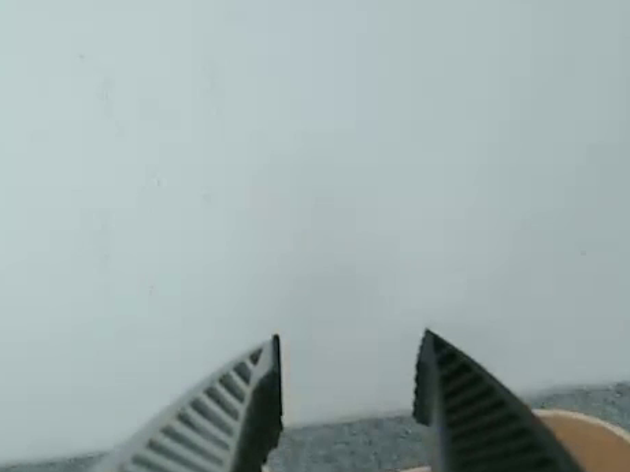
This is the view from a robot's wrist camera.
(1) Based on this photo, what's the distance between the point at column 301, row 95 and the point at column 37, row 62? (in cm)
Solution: Approximately 10.9 cm.
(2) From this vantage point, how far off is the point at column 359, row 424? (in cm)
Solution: 42.9 cm from the camera.
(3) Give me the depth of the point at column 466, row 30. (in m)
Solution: It's 0.285 m away.
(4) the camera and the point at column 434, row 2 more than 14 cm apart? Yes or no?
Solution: yes
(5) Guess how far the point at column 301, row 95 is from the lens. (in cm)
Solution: That's 28.5 cm.
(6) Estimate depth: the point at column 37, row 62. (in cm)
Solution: Roughly 25.1 cm from the viewpoint.
